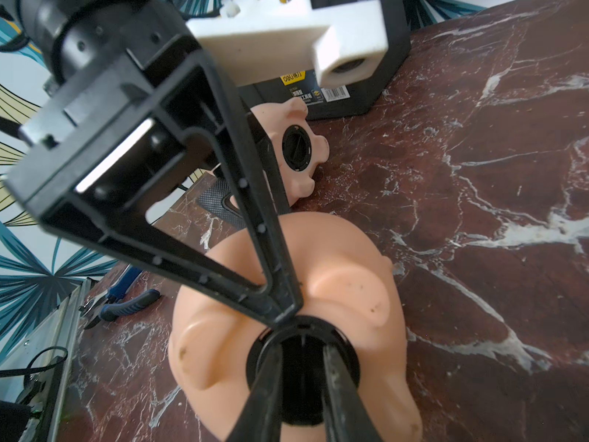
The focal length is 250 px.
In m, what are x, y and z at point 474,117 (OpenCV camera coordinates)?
(0.165, -0.088, 0.222)

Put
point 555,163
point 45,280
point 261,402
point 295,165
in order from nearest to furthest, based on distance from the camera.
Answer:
point 261,402 → point 555,163 → point 295,165 → point 45,280

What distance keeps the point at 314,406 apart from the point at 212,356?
0.042 metres

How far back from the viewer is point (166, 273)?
0.082 metres

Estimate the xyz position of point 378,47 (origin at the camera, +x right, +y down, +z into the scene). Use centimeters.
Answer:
(3.7, -7.2, 10.8)

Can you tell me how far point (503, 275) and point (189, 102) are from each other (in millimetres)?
176

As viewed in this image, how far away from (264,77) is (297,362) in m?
0.129

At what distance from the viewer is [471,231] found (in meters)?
0.165

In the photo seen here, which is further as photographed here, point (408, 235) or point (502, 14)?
point (502, 14)

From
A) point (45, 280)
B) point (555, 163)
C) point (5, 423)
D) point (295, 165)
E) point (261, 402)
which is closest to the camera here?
point (261, 402)

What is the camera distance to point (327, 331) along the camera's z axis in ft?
0.295

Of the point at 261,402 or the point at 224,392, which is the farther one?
the point at 224,392

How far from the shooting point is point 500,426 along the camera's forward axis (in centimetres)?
10.9

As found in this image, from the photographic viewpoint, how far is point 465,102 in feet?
0.783

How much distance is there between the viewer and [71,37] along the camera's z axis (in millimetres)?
99

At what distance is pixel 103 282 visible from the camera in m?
0.490

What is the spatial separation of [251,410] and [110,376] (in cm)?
32.9

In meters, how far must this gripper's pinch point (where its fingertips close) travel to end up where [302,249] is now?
0.039

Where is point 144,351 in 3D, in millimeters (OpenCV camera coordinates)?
(-170, 138, 288)

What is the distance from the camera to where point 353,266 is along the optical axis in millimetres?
82

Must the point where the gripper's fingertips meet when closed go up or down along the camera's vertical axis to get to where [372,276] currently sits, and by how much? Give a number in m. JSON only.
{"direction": "up", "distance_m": 0.032}

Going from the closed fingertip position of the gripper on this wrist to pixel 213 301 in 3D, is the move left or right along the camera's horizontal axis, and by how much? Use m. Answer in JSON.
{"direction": "left", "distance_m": 0.032}

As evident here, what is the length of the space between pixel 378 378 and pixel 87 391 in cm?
37.3

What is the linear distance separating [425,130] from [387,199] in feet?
0.284

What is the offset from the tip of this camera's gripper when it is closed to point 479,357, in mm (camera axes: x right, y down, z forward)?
(92, 16, 31)

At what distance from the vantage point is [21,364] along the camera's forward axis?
457 millimetres

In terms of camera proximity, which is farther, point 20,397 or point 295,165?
point 20,397
